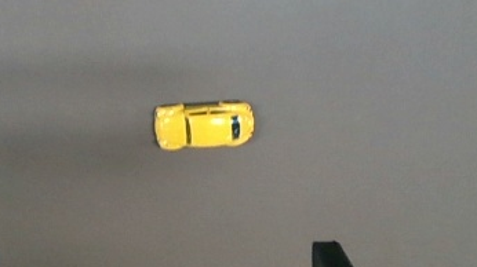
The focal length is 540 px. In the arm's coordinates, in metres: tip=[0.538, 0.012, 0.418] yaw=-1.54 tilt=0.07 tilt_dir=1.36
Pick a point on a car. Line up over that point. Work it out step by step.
Car: pixel (203, 127)
Spot straight below the gripper: (203, 73)
Offset right in the image: about 0.000 m
Offset up in the image: about -0.051 m
Image right, in the arm's axes = (cos(yaw), sin(yaw)) = (cos(-1.54), sin(-1.54)) = (0.031, -1.000)
Image up, in the arm's axes = (-sin(yaw), cos(yaw)) = (1.000, 0.031)
Move = offset right * image right + offset up * image up = 0.000 * (0.031, -1.000) + (-0.051) * (1.000, 0.031) = (-0.051, -0.002) m
Target = tip + move = (0.538, 0.012) + (-0.051, -0.002) = (0.487, 0.010) m
Distance to move = sqrt((-0.051)^2 + (-0.002)^2) = 0.051 m
Lined up already (within 0.02 m)? 0.051 >= 0.02, so no
